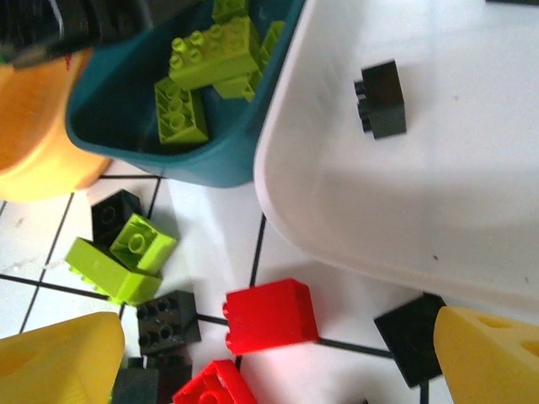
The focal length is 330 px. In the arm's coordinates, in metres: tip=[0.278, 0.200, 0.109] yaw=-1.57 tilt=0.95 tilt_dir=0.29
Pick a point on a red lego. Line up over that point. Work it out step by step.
Red lego: at (268, 316)
Spot straight below the gripper: (345, 341)
Offset right in the picture ≈ -0.032 m
Offset up in the picture ≈ 0.011 m
Picture right, in the arm's axes = (cos(yaw), sin(yaw)) = (cos(-1.57), sin(-1.57)) = (0.001, -1.000)
Picture up, in the arm's axes = (-sin(yaw), cos(yaw)) = (1.000, 0.001)
Move = offset right × picture right + offset up × picture up = -0.032 × (0.001, -1.000) + 0.011 × (1.000, 0.001) = (0.011, 0.032) m
Target = tip + move = (0.278, 0.200) + (0.011, 0.032) = (0.289, 0.232) m
Distance to move = √(0.011² + 0.032²) = 0.034 m
Already lined up (within 0.02 m)? 0.034 ≥ 0.02, so no
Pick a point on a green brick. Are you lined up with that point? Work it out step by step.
Green brick: at (141, 247)
Spot straight below the gripper: (345, 341)
Offset right in the picture ≈ -0.127 m
Offset up in the picture ≈ 0.061 m
Picture right, in the arm's axes = (cos(yaw), sin(yaw)) = (cos(-1.57), sin(-1.57)) = (0.001, -1.000)
Picture up, in the arm's axes = (-sin(yaw), cos(yaw)) = (1.000, 0.001)
Move = offset right × picture right + offset up × picture up = -0.127 × (0.001, -1.000) + 0.061 × (1.000, 0.001) = (0.061, 0.127) m
Target = tip + move = (0.278, 0.200) + (0.061, 0.127) = (0.339, 0.327) m
Distance to move = √(0.061² + 0.127²) = 0.141 m
Lined up (within 0.02 m)? 0.141 ≥ 0.02, so no
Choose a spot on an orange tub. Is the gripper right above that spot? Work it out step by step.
Orange tub: at (42, 166)
Spot straight below the gripper: (345, 341)
Offset right in the picture ≈ -0.202 m
Offset up in the picture ≈ 0.125 m
Picture right, in the arm's axes = (cos(yaw), sin(yaw)) = (cos(-1.57), sin(-1.57)) = (0.001, -1.000)
Picture up, in the arm's axes = (-sin(yaw), cos(yaw)) = (1.000, 0.001)
Move = offset right × picture right + offset up × picture up = -0.202 × (0.001, -1.000) + 0.125 × (1.000, 0.001) = (0.125, 0.202) m
Target = tip + move = (0.278, 0.200) + (0.125, 0.202) = (0.403, 0.402) m
Distance to move = √(0.125² + 0.202²) = 0.238 m
Lined up (within 0.02 m)? 0.238 ≥ 0.02, so no
